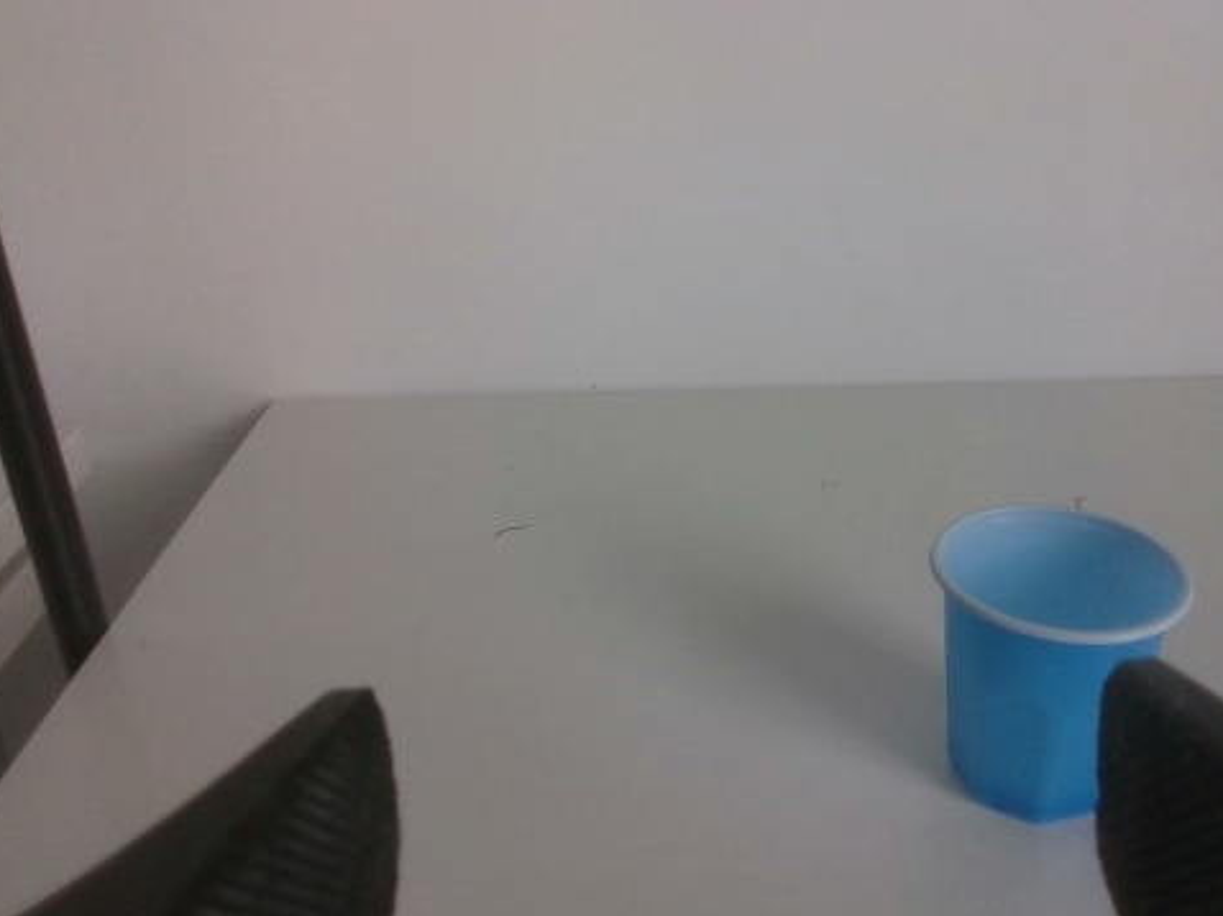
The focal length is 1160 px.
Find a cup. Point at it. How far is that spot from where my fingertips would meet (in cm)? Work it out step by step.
Where the fingertips would meet: pixel (768, 744), depth ≈ 11.9 cm
Cup: pixel (1057, 658), depth ≈ 30.9 cm
Forward = object depth - fingertip depth = 30.9 - 11.9 = 19.0 cm
Right of the fingertips ≈ 8.3 cm
Down from the fingertips ≈ 2.3 cm
Straight-line distance = √(forward² + right² + down²) = √(19.0² + 8.3² + 2.3²) = 20.9 cm
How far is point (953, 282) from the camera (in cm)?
62.0
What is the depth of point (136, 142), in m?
0.57
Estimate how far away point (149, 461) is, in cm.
65.0
